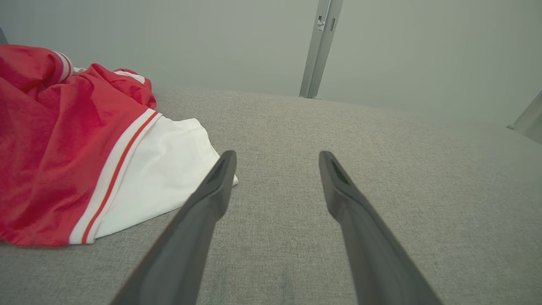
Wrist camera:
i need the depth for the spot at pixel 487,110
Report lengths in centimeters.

The depth is 84.6 centimeters.

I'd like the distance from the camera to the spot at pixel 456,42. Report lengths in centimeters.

Looks like 68.2 centimeters.

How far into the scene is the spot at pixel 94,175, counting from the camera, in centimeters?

It's roughly 18.2 centimeters from the lens.

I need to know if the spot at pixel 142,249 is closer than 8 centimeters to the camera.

Nope.

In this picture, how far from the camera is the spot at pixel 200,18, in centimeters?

Depth: 61.0 centimeters.

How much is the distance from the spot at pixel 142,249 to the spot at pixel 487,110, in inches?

It's about 49.6 inches.

